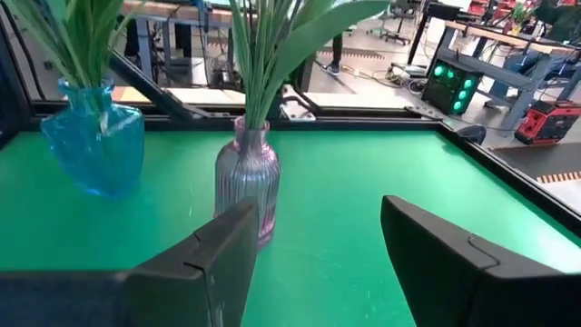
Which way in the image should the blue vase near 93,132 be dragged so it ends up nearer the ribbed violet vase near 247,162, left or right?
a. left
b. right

b.

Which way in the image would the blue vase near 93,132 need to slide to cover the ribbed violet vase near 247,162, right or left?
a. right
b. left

a.

